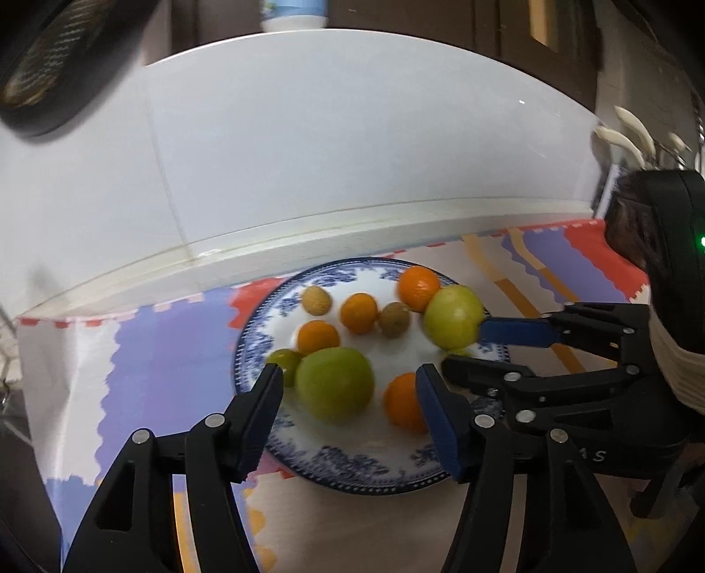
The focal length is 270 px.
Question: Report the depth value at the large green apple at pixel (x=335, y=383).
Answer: ~14.9 centimeters

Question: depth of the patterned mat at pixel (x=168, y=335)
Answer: ~22.2 centimeters

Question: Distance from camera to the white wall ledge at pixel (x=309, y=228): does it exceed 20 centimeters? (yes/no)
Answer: Yes

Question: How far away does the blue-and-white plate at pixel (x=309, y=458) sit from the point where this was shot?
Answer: ~14.4 centimeters

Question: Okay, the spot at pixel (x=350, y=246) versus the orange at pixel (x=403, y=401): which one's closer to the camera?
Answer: The orange at pixel (x=403, y=401)

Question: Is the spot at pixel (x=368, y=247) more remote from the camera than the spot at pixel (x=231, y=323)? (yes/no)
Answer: Yes

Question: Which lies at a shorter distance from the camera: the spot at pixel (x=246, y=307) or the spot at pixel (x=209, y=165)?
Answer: The spot at pixel (x=209, y=165)

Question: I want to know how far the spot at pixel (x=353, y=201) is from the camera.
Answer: ~26.4 centimeters

